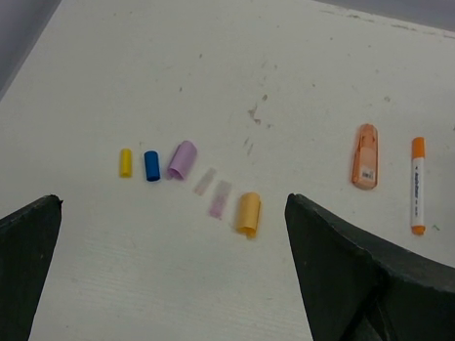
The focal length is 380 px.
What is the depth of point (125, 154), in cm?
42.2
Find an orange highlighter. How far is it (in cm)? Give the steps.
Location: (366, 156)
Edges: (353, 156), (378, 157)
Apparent size = sqrt((378 - 353)**2 + (157 - 156)**2) = 25 px
True size ~ 2.8 cm
Distance = focal length * true size / apparent size = 380 * 2.8 / 25 = 42.6 cm
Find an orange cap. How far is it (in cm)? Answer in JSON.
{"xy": [418, 148], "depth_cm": 45.3}
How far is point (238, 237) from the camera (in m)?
0.390
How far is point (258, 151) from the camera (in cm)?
44.2
